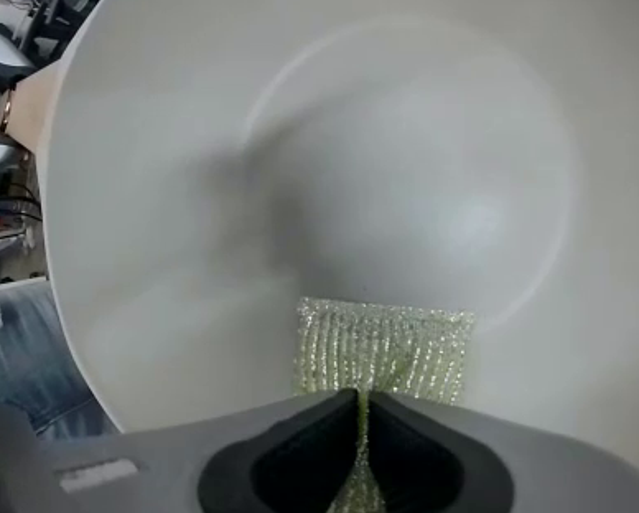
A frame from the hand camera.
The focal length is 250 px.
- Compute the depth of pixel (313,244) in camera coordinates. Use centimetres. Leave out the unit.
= 14.4
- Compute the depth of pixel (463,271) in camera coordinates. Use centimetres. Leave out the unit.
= 11.7
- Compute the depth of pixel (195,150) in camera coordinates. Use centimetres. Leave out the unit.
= 14.8
